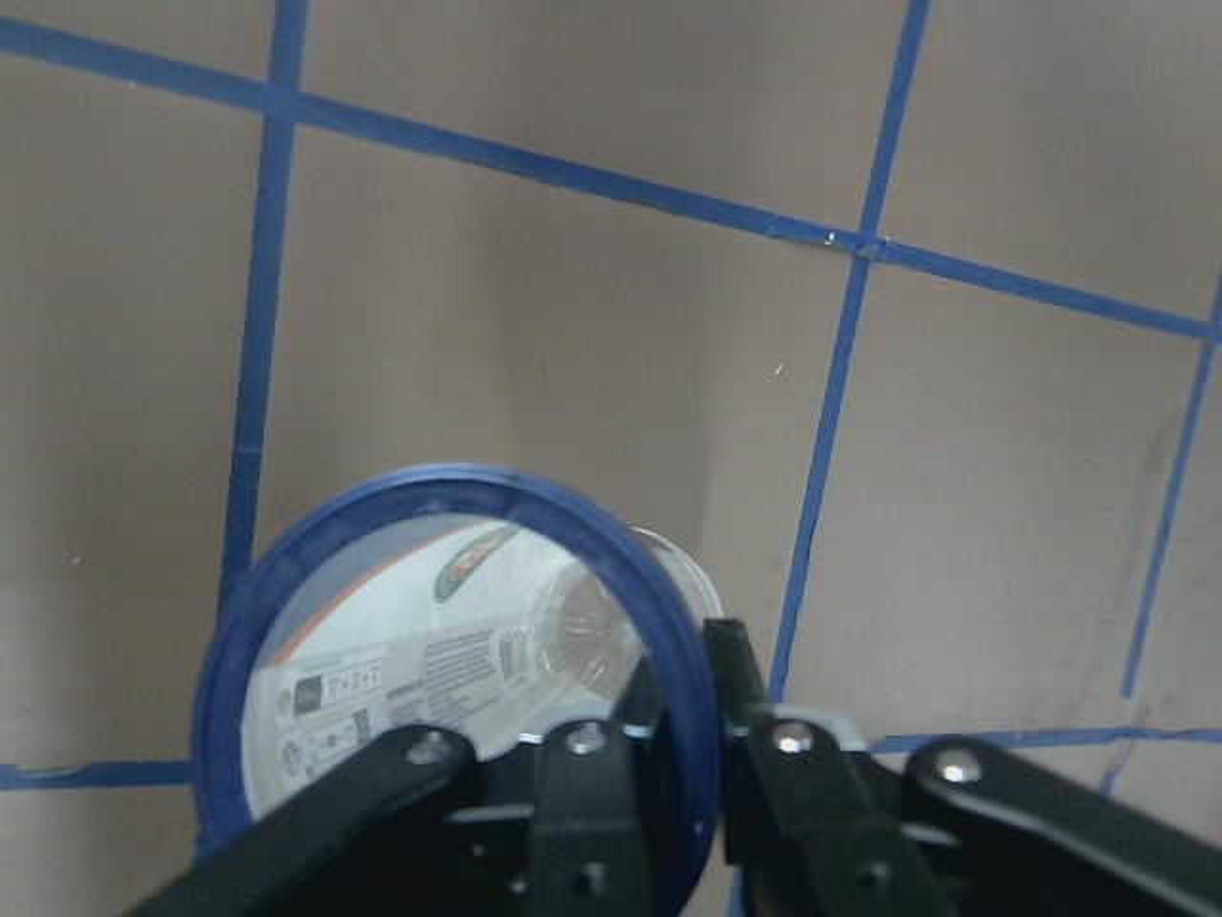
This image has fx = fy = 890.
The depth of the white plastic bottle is 21.1 centimetres.
